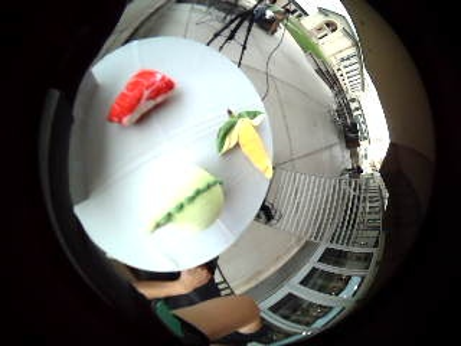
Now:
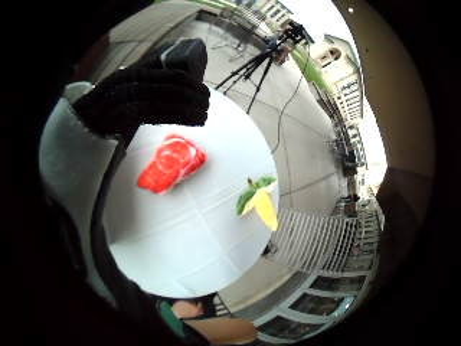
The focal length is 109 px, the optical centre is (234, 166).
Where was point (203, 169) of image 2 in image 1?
[175, 100]
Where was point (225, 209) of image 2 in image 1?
[203, 145]
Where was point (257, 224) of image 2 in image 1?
[244, 166]
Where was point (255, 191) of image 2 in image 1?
[237, 120]
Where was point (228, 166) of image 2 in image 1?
[204, 98]
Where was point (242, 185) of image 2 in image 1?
[222, 118]
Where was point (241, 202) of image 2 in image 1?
[220, 135]
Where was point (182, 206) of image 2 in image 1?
[151, 140]
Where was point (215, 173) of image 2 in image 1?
[188, 105]
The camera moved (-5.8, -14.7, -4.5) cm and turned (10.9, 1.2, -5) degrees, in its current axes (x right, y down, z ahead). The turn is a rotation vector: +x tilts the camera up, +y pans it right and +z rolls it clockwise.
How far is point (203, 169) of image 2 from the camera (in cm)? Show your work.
In image 1: (175, 100)
Lens distortion: too large to triangulate
Estimated depth: about 31.1 cm
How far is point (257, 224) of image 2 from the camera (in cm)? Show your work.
In image 1: (244, 166)
Lens distortion: too large to triangulate
Estimated depth: about 37.4 cm
